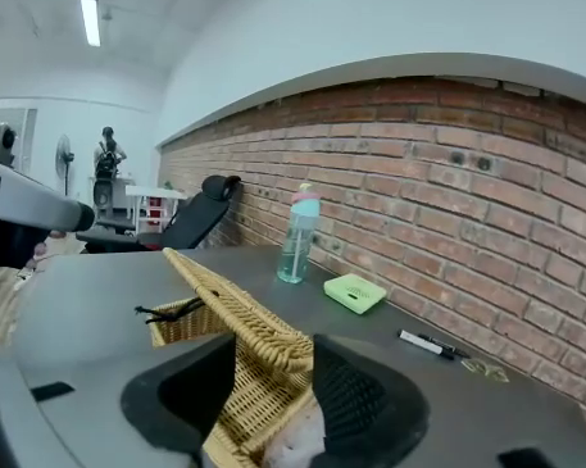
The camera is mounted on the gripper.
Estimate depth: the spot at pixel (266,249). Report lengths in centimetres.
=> 78.9 centimetres
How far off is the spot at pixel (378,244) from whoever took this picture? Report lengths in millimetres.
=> 584 millimetres
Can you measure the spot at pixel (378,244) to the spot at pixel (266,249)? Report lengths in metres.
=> 0.433 metres
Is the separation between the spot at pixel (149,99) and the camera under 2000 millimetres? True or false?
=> false
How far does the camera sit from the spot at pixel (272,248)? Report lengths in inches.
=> 32.7 inches
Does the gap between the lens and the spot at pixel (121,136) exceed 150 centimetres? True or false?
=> true
